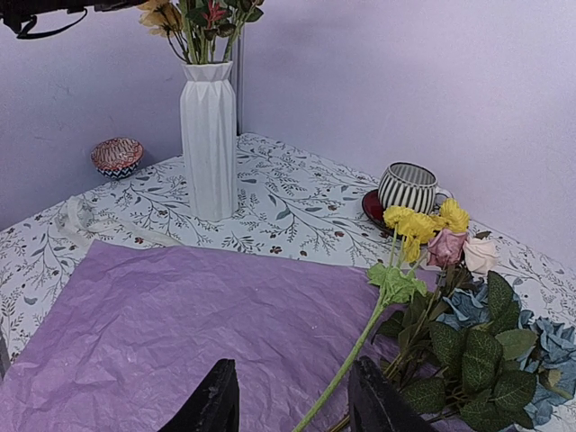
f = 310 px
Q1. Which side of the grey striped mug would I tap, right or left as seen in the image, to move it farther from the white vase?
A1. Left.

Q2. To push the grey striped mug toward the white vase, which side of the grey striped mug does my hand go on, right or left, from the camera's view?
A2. Right.

